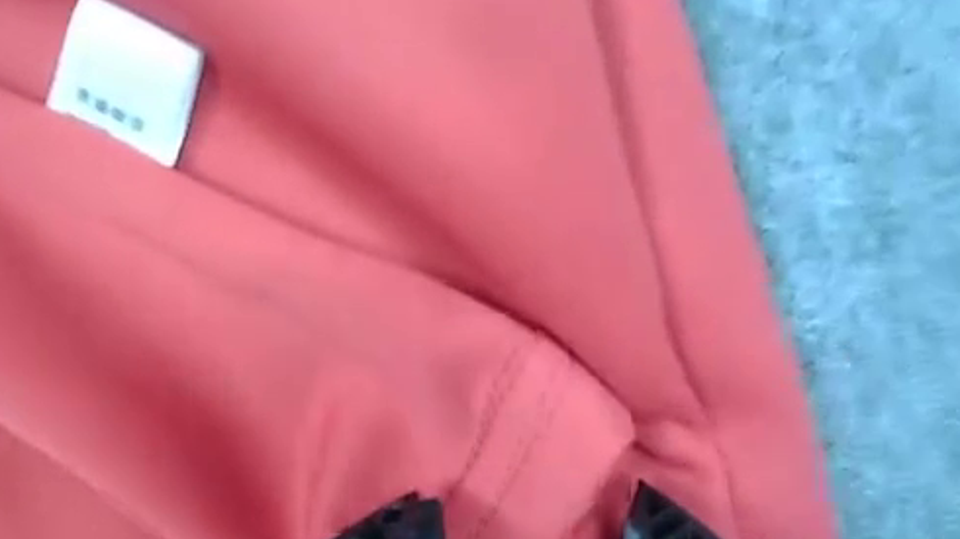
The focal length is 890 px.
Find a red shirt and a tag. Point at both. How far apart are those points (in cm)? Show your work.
Red shirt: at (269, 328), depth ≈ 13.2 cm
Tag: at (124, 81), depth ≈ 12.0 cm
Difference in the image plane ≈ 3.6 cm
Depth difference = 13.2 - 12.0 = 1.2 cm
Total distance = √(difference in the image plane² + depth difference²) = √(3.6² + 1.2²) = 3.8 cm
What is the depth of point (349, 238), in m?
0.129
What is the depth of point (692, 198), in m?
0.120
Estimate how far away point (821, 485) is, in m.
0.133
